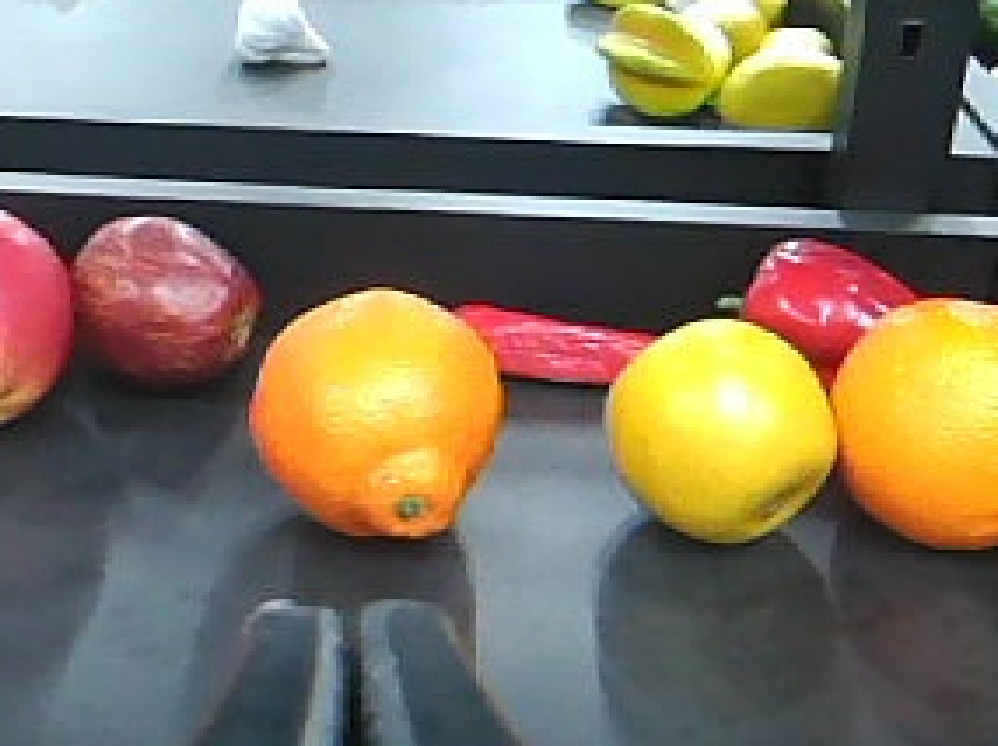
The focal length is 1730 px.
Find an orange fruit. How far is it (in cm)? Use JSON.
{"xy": [379, 401], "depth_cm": 60.7}
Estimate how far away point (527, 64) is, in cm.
121.4
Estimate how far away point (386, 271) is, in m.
0.79
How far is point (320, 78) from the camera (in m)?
1.18
